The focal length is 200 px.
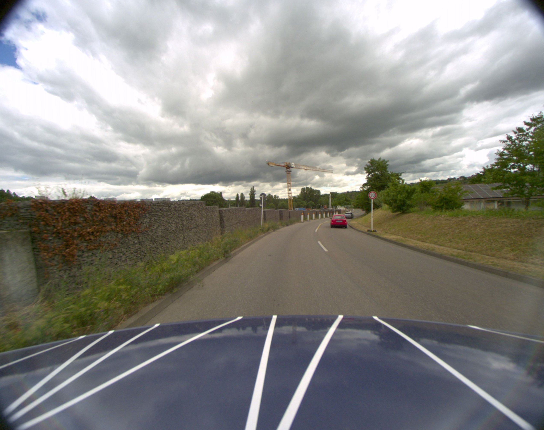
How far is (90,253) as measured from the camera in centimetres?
370

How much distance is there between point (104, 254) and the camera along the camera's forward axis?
13.1 feet

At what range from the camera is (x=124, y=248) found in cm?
448

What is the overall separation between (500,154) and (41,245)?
15606 mm

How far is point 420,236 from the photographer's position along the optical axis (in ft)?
34.8

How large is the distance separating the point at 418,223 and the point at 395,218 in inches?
184

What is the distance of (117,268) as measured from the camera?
13.8 feet

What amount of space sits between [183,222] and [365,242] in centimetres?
937

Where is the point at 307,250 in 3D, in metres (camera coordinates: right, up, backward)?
(1.59, -1.59, -8.60)

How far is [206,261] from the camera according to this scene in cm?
464

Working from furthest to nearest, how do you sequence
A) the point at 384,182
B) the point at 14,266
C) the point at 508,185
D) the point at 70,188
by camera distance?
1. the point at 384,182
2. the point at 508,185
3. the point at 70,188
4. the point at 14,266

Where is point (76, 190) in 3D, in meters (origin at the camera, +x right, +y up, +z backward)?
(-3.82, 0.47, -3.89)

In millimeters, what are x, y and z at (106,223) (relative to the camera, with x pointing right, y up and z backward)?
(-3385, -181, -4055)

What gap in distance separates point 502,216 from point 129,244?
546 inches

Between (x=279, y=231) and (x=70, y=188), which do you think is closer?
(x=70, y=188)

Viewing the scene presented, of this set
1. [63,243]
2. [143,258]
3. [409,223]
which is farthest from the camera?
[409,223]

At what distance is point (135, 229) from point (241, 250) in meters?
4.14

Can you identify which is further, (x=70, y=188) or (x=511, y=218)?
(x=511, y=218)

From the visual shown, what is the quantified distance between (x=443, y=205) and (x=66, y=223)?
17.5m

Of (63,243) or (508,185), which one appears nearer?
(63,243)

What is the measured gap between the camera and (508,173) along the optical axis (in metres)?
8.71

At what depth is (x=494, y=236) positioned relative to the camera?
7.22 metres

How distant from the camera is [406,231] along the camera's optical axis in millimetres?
12412
